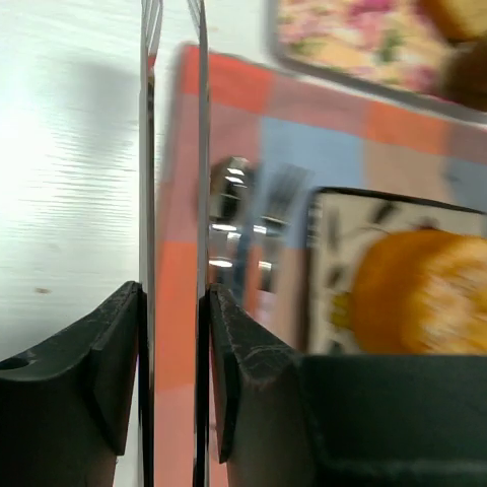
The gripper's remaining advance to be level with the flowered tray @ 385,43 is 29.8 cm.
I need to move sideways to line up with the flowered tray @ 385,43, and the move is 18.5 cm right.
